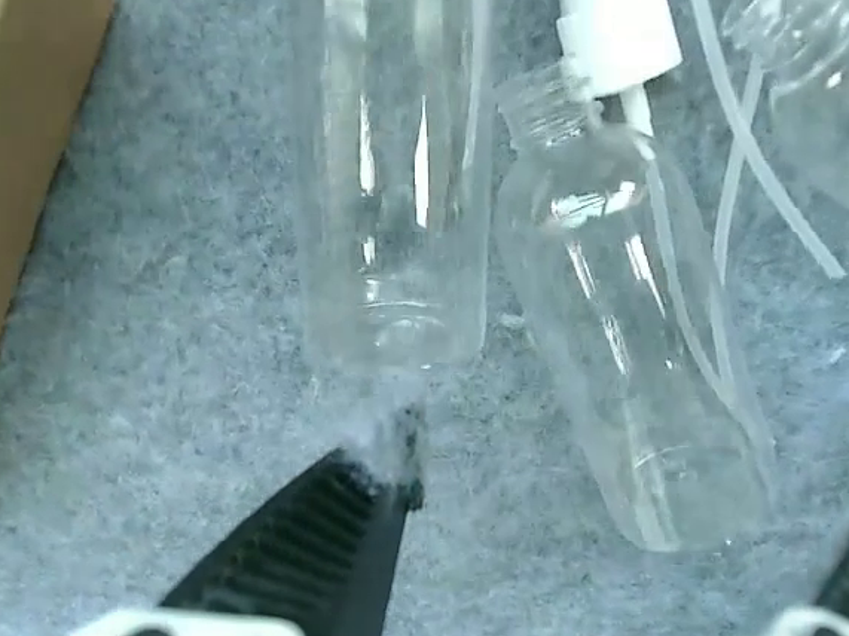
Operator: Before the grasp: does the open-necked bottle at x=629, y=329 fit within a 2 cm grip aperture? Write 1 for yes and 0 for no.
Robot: 0
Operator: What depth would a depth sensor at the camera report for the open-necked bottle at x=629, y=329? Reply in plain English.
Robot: About 17.3 cm from the camera.
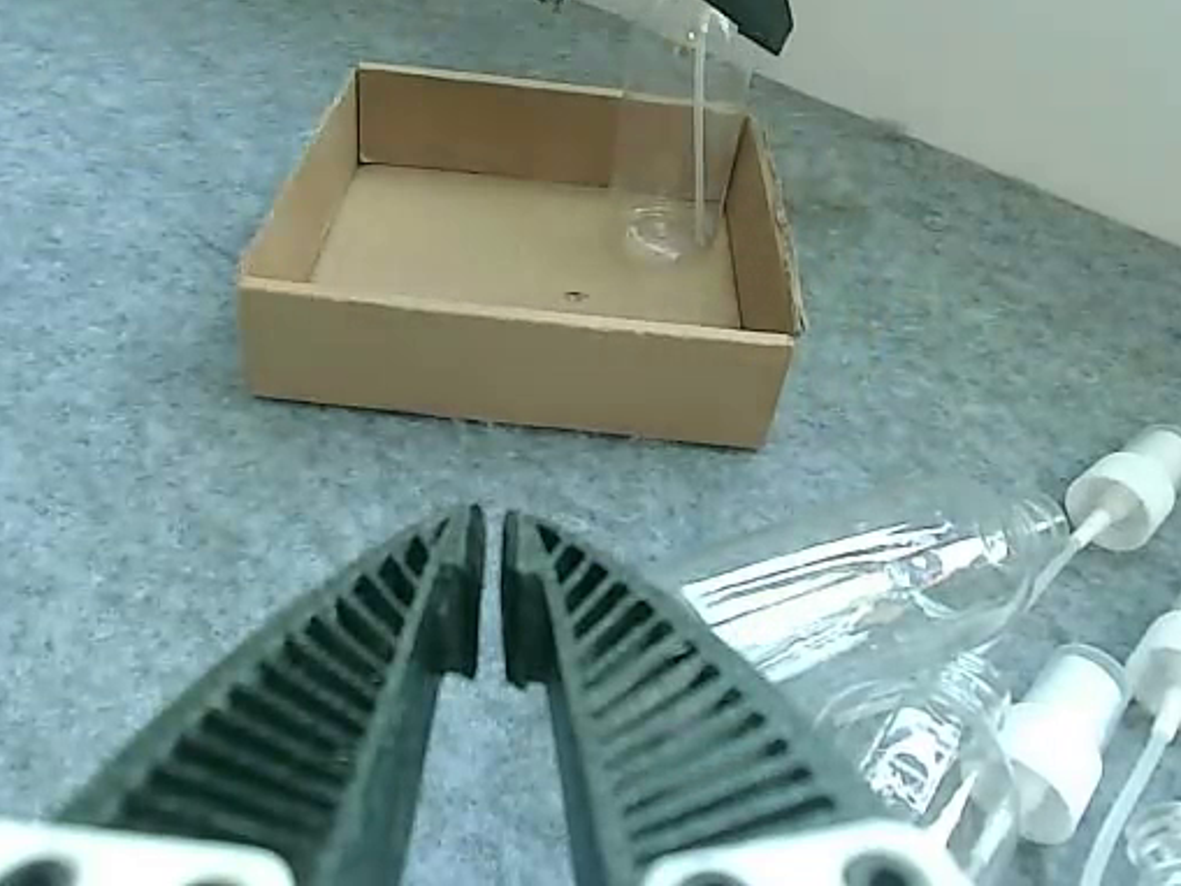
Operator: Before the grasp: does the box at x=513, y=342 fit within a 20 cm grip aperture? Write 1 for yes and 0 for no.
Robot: 1
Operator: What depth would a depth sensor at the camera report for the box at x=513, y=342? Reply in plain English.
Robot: About 28.3 cm from the camera.
